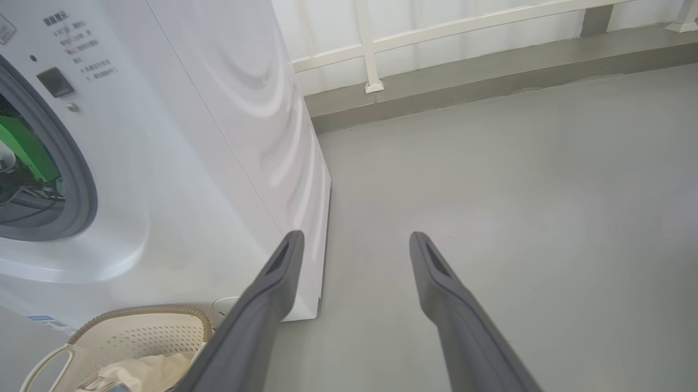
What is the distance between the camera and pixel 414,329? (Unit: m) 0.467 meters
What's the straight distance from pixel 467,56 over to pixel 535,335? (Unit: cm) 113.9 centimeters
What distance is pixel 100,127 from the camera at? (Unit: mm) 250 millimeters
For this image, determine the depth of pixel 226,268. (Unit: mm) 378 millimeters
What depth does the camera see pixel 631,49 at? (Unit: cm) 89.8 centimeters
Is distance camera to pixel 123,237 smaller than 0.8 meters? yes
